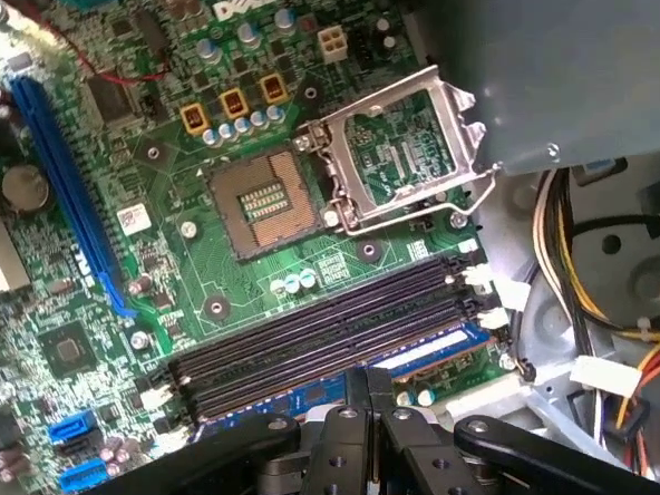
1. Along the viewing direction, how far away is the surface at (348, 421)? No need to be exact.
The surface at (348, 421) is at a depth of 11 centimeters.
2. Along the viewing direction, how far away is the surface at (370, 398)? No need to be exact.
The surface at (370, 398) is at a depth of 13 centimeters.
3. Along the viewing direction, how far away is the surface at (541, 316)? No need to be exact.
The surface at (541, 316) is at a depth of 22 centimeters.
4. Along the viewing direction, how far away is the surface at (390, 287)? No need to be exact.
The surface at (390, 287) is at a depth of 20 centimeters.
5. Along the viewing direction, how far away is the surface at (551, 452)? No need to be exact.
The surface at (551, 452) is at a depth of 9 centimeters.
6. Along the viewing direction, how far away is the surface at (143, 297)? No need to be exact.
The surface at (143, 297) is at a depth of 20 centimeters.
